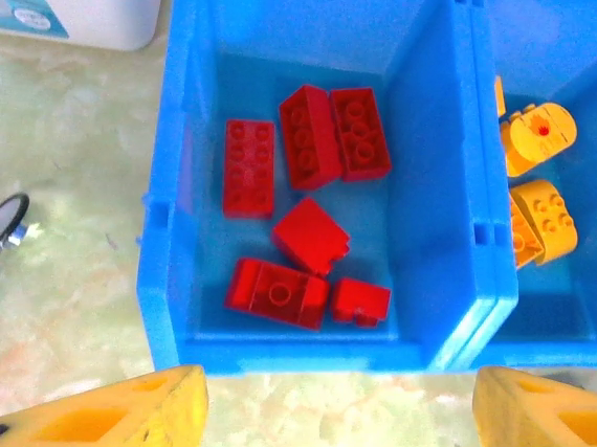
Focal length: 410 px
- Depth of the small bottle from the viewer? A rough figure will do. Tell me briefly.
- The small bottle sits about 25 centimeters away.
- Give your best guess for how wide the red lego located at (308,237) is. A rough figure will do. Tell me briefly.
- Just about 4 centimeters.
